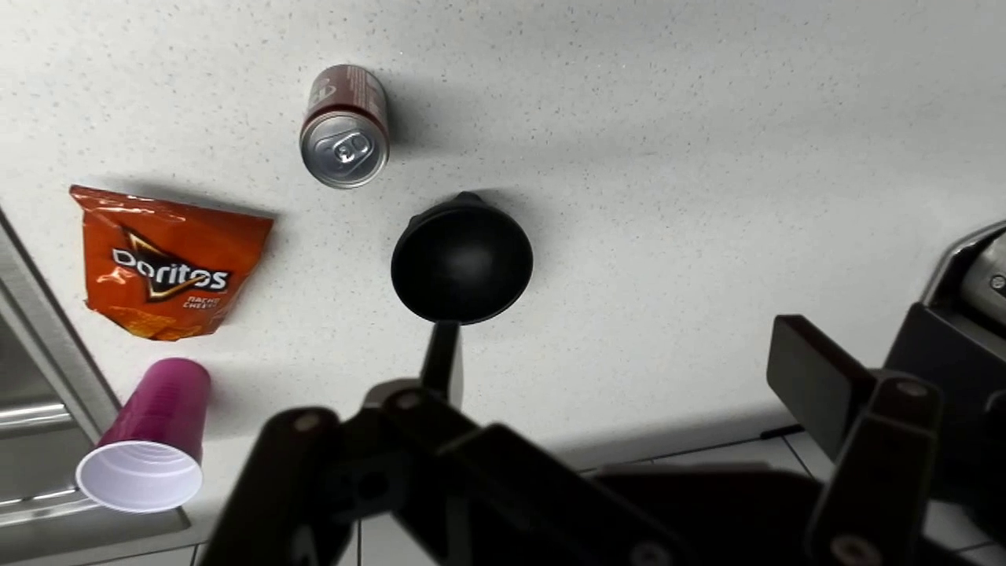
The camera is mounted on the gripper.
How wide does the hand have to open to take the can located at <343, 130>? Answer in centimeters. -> 5.0 cm
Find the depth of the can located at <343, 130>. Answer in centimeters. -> 35.6 cm
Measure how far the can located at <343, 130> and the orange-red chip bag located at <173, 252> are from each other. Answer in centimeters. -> 19.2 cm
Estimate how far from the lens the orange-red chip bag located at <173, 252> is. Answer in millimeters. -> 444 mm
